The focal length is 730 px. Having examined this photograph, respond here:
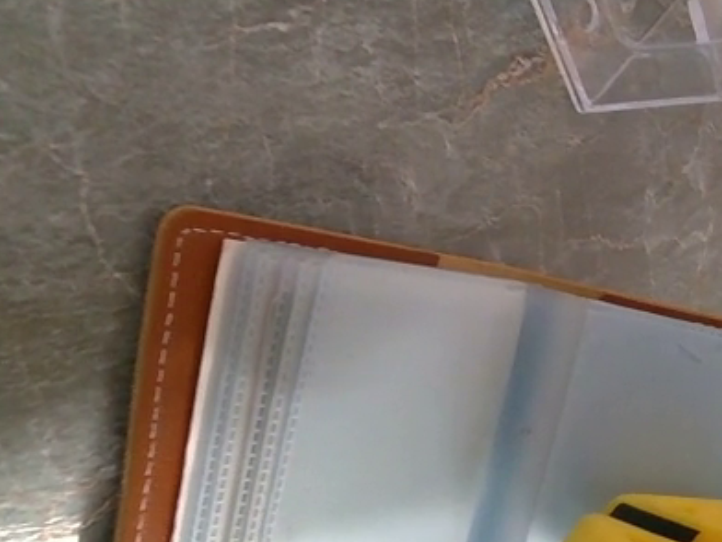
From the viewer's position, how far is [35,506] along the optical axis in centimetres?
11.0

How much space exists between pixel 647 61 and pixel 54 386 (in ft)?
0.495

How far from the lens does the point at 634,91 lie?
0.177 meters

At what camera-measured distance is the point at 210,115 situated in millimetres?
115

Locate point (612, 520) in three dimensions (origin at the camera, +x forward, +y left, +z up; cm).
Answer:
(13.0, -4.7, -4.6)

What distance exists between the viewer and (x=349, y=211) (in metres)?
0.134

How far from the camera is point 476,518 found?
0.153 metres

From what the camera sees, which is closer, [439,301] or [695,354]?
[439,301]

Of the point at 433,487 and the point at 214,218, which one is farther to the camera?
the point at 433,487

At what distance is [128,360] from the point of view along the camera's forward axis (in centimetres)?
11.5

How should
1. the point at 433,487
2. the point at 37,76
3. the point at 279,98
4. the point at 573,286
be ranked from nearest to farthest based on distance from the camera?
the point at 37,76 → the point at 279,98 → the point at 433,487 → the point at 573,286

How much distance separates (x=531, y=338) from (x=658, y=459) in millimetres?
44

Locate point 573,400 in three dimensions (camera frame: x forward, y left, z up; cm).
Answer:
(15.5, -4.6, -2.8)

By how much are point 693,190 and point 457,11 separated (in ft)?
0.331

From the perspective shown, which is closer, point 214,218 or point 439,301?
point 214,218

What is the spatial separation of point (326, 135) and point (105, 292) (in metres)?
0.046

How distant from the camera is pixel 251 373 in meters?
0.119

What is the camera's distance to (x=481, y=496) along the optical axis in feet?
0.500

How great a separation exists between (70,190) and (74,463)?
0.042m

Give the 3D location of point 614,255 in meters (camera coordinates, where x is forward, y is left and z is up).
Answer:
(0.186, -0.065, 0.004)

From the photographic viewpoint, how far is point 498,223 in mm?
158

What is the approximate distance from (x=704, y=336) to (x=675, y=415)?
0.019 meters

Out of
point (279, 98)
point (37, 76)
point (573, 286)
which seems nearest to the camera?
point (37, 76)
